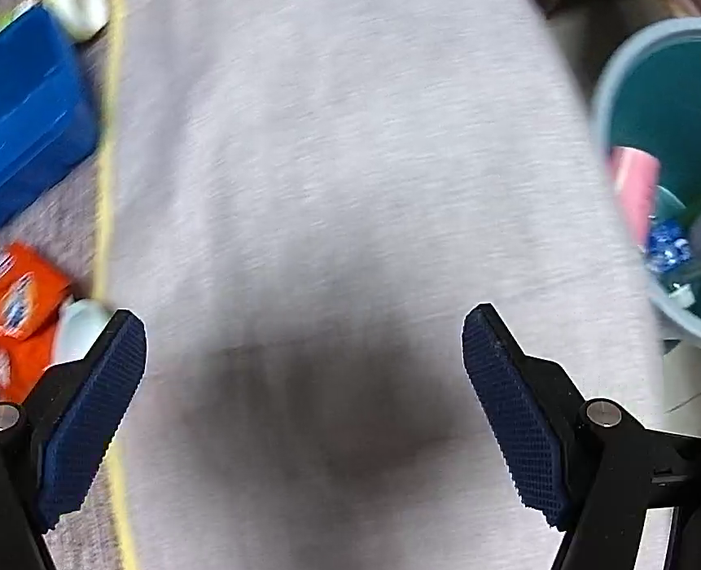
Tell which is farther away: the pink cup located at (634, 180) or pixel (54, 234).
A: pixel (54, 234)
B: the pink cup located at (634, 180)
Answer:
B
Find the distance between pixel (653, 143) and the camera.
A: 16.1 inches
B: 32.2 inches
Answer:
A
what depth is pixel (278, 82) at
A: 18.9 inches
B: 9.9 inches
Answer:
B
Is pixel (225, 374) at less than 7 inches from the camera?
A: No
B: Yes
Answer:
A
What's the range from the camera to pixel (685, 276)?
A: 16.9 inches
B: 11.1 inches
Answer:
A
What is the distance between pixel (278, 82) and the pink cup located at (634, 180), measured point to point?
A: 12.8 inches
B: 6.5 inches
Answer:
A
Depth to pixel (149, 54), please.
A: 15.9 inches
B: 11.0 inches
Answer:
B
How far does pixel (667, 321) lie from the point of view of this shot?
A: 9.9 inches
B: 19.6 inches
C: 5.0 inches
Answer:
A
